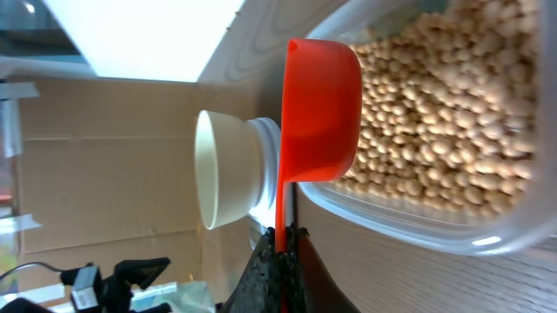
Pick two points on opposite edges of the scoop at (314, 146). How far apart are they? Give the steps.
Physical span ≈ 2.7 cm
Endpoints: (281, 144), (356, 149)
Span in pixels = √((356 − 281)² + (149 − 144)²) = 75 px
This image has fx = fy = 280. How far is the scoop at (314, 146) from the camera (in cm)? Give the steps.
Depth = focal length × physical span / span in pixels = 280 × 2.7 / 75 = 10.1 cm
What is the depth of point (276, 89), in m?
0.413
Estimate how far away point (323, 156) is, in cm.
9.9
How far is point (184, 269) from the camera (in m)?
1.132
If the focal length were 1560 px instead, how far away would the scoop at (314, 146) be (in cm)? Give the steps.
Depth = focal length × physical span / span in pixels = 1560 × 2.7 / 75 = 56.2 cm
